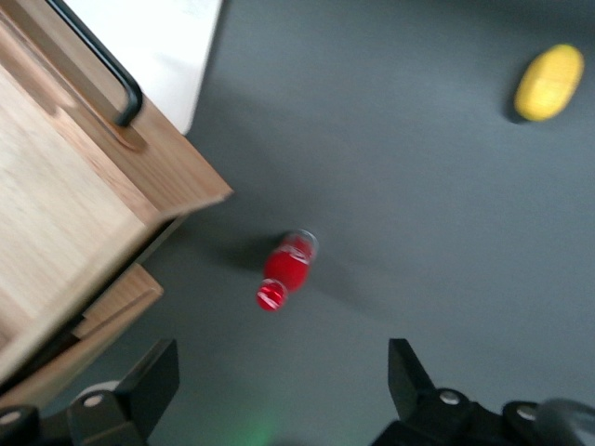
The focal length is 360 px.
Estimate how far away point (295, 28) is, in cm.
47.9
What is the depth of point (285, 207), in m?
0.542
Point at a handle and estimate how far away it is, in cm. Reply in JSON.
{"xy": [67, 14], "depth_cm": 22.2}
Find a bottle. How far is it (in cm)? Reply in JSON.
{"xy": [288, 264], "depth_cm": 42.7}
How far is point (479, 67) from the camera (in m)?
0.461
